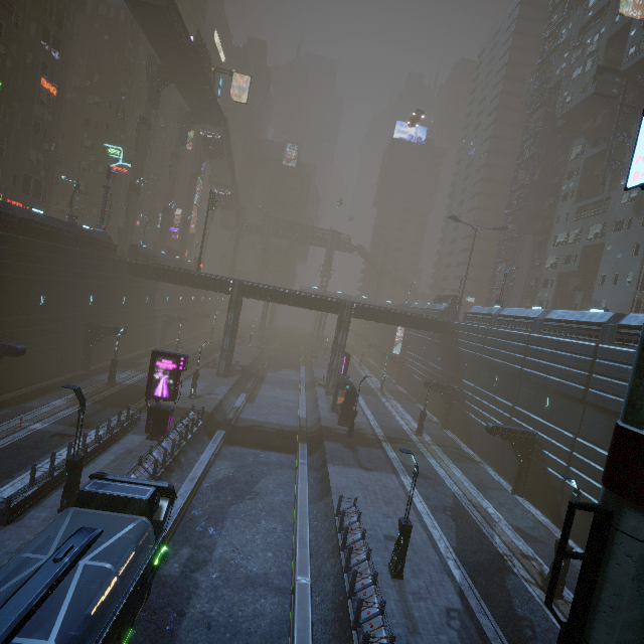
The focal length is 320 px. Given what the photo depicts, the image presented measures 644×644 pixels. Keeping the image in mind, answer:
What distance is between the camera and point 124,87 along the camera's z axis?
46.1 m

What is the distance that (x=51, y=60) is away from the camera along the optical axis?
34062mm

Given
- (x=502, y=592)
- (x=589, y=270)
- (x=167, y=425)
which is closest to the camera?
(x=502, y=592)

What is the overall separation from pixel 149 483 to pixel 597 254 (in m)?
51.4

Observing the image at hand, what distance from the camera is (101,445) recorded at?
1912cm

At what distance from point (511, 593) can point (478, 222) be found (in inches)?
2754

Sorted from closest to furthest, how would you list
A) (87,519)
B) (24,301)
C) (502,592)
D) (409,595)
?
1. (87,519)
2. (409,595)
3. (502,592)
4. (24,301)

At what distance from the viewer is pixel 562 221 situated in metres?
43.7

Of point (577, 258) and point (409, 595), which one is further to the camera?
point (577, 258)

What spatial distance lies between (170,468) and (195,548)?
19.1ft

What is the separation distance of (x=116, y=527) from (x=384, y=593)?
10.8 meters

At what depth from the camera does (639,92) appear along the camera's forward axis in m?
36.0

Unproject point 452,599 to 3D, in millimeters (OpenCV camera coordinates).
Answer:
(5527, 11757, 13656)

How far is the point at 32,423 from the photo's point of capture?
21.1m

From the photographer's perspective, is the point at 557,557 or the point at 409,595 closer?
the point at 557,557

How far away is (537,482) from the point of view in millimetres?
22797

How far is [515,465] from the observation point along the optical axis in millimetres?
25172

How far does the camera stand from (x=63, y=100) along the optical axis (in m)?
37.9

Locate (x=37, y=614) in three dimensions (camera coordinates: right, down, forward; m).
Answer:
(-6.60, 6.79, 7.48)

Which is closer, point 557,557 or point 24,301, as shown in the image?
point 557,557

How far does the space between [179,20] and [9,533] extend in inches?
1878

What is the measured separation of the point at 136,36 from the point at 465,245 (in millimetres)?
67367

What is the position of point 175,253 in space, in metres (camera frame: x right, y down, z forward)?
(-26.83, -12.63, 59.00)
